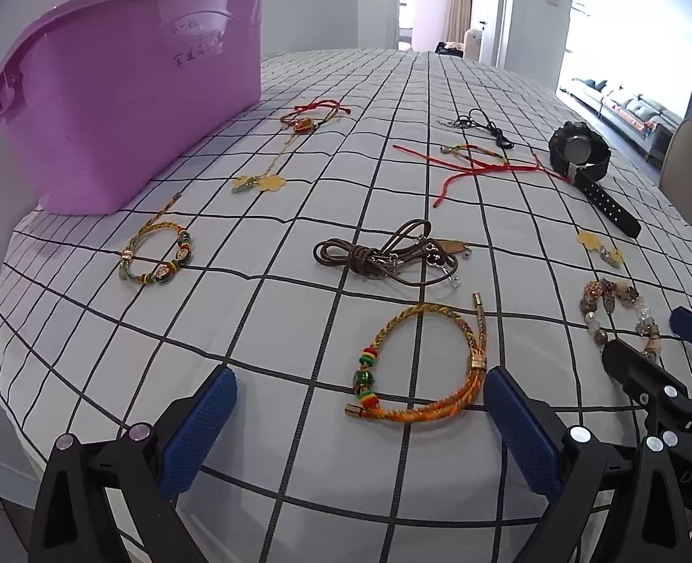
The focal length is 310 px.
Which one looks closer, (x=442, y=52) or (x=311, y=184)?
(x=311, y=184)

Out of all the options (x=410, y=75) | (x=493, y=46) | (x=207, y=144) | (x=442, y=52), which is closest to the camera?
(x=207, y=144)

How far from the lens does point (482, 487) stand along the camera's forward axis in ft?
0.271

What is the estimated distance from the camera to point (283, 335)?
0.129 m

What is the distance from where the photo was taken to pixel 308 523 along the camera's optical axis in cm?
7.8

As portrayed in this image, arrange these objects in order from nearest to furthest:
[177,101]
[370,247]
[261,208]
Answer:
[370,247] < [261,208] < [177,101]

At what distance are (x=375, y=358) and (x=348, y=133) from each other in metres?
0.230

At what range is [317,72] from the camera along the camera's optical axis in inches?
20.88

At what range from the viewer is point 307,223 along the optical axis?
0.179 m

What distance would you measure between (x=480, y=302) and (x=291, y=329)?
88 millimetres

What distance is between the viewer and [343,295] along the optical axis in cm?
14.2

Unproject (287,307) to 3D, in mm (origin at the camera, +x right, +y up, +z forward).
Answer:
(-27, -12, 138)

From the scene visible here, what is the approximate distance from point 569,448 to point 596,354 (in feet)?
0.284

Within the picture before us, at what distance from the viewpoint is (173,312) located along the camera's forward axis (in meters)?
0.138

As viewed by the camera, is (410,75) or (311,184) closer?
(311,184)

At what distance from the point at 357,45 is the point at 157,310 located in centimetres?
225.5

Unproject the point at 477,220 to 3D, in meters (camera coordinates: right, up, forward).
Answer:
(0.083, 0.039, 0.179)

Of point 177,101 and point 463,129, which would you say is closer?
point 177,101

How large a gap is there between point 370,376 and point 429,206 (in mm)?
122

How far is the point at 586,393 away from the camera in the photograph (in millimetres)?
100

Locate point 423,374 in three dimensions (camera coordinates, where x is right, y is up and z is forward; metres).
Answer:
(0.030, -0.037, 0.115)

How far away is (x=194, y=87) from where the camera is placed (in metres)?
0.235
